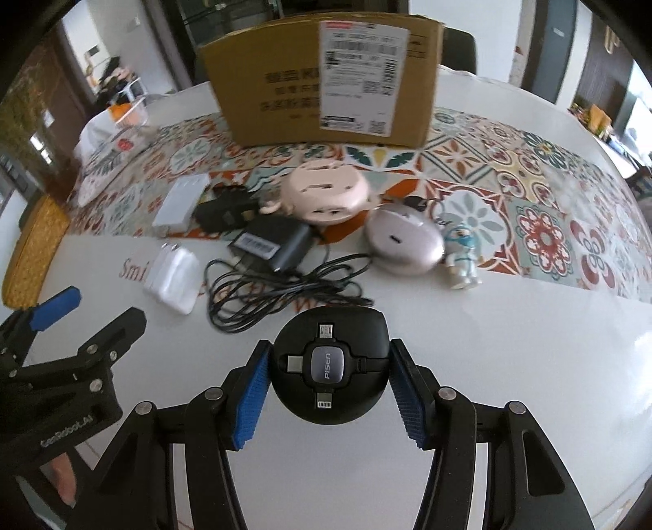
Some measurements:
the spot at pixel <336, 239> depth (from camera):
20.4 cm
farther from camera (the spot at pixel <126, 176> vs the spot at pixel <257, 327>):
The spot at pixel <126, 176>
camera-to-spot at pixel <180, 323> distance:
18.7 cm
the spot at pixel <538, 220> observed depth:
19.3 cm
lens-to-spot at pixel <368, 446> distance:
13.7 cm
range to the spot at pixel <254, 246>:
17.1 cm
